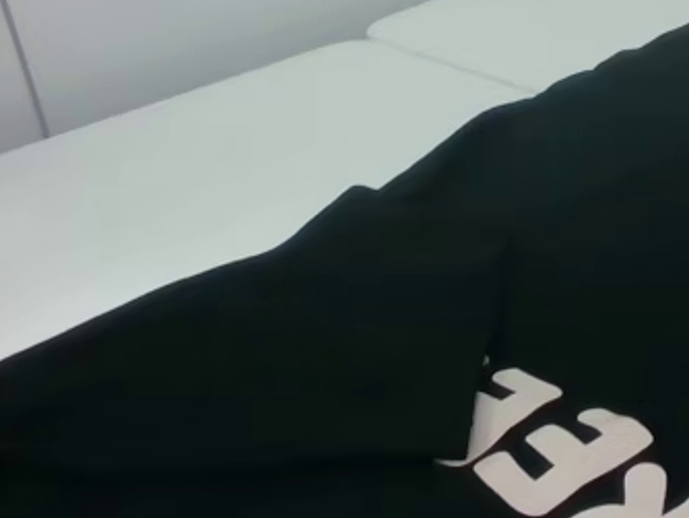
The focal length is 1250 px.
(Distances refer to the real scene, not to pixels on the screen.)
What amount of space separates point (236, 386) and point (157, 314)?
7.8 cm

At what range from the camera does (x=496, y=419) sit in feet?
1.394

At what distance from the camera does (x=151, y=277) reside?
0.583 meters

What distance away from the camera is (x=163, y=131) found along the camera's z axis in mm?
769

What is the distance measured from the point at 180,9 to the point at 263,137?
6.98 inches

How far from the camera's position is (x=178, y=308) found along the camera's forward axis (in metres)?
0.537

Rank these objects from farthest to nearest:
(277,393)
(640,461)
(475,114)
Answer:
(475,114)
(277,393)
(640,461)

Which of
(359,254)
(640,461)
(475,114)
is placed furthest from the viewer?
(475,114)

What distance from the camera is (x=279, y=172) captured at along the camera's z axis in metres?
0.672

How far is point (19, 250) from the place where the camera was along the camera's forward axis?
2.118ft

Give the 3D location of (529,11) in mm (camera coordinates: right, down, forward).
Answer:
(125, -168, 842)

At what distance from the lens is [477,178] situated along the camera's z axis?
1.984 ft

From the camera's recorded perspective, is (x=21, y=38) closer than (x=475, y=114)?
No

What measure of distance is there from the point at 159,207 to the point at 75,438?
0.713ft

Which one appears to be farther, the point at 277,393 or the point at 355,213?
the point at 355,213

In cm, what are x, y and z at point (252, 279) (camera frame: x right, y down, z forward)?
(-4.0, 0.9, 54.9)

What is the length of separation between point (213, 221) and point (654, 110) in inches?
9.20

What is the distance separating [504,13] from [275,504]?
0.521 metres

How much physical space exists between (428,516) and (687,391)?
0.102 m

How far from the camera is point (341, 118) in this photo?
72.6 centimetres

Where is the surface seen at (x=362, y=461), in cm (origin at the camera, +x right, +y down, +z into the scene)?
(0.6, 6.8, 42.0)

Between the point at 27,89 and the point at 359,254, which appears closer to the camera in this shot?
the point at 359,254

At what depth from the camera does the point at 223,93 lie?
2.655ft
